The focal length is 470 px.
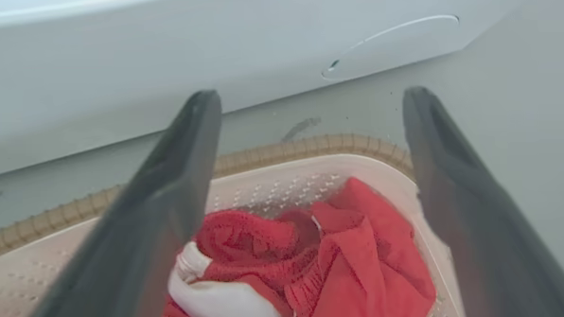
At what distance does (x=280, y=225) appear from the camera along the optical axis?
0.336 meters

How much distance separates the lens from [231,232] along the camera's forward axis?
13.47 inches

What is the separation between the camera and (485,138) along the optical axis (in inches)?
18.07

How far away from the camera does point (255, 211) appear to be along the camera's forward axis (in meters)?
0.340

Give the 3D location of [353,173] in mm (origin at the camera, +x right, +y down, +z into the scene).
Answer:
(46, 10, 311)

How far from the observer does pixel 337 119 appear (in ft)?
1.427

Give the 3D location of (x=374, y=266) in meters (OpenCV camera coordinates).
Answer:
(0.058, 0.067, 0.306)

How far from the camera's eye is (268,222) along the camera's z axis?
1.103 ft

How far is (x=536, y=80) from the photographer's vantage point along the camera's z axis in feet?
1.584

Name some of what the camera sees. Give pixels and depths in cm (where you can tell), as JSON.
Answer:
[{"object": "clothes", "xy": [334, 287], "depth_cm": 30.8}, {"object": "basket", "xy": [4, 278]}]

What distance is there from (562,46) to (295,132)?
13.09 inches

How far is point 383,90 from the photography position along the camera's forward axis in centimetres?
45.1
